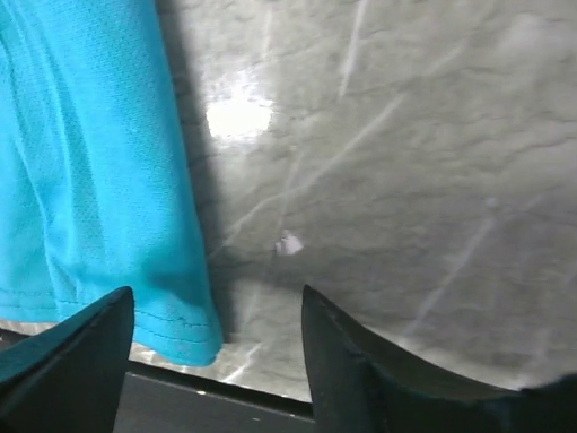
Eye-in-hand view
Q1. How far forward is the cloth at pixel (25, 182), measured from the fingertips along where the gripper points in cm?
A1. Approx. 4.8cm.

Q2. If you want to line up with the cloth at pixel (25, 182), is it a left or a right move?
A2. Left.

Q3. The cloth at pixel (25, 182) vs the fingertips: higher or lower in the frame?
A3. Higher.

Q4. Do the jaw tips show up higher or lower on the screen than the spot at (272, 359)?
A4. Higher.

